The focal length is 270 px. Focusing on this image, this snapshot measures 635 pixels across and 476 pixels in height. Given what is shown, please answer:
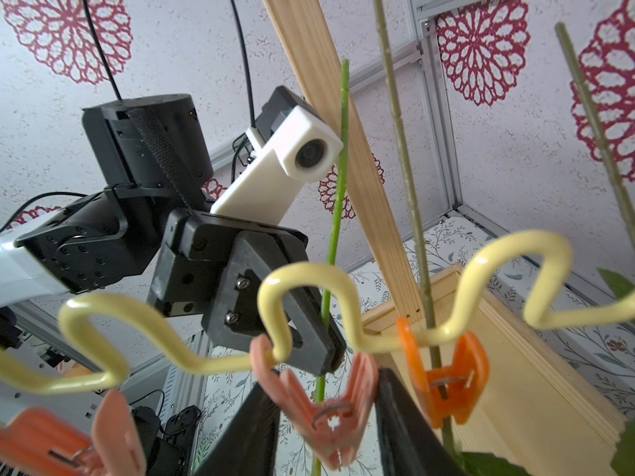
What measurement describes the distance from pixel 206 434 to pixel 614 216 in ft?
2.467

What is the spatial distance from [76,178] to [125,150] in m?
0.493

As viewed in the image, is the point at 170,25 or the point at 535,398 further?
the point at 170,25

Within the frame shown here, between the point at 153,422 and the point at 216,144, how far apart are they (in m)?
0.485

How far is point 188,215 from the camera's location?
144 mm

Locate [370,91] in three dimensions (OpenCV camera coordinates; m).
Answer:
(0.113, -0.291, 0.559)

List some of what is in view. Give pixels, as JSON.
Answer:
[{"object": "pink clip", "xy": [334, 428]}]

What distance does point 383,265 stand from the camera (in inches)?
16.29

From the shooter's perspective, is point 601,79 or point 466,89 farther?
point 466,89

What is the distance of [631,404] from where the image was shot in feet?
1.001

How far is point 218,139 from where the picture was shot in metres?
0.549

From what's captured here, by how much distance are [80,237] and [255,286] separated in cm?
15.1

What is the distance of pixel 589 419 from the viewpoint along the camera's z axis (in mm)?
301

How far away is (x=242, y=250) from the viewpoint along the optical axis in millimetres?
146

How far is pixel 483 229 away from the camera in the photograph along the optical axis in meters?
0.596

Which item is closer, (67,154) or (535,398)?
(535,398)

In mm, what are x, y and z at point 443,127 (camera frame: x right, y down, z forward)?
(292, -238, 601)

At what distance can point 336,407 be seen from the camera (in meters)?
0.088
